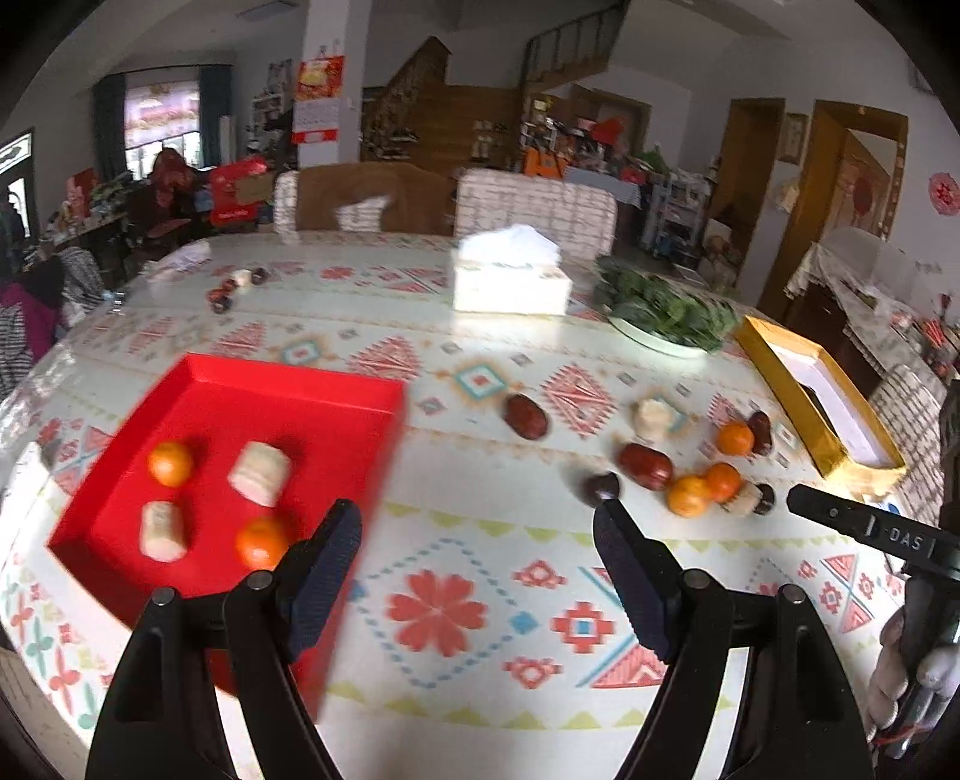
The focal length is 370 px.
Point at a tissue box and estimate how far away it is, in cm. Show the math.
Position in the image: (495, 288)
Opposite edges: (505, 312), (513, 265)
Size in the image = sqrt((513 - 505)**2 + (312 - 265)**2) = 48 px
Physical size ~ 5.7 cm
Depth = focal length * physical size / size in the image = 370 * 5.7 / 48 = 43.9 cm
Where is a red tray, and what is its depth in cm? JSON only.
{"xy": [338, 426], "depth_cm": 27.5}
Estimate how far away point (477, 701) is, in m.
0.14
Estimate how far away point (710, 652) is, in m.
0.05
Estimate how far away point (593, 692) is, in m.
0.15
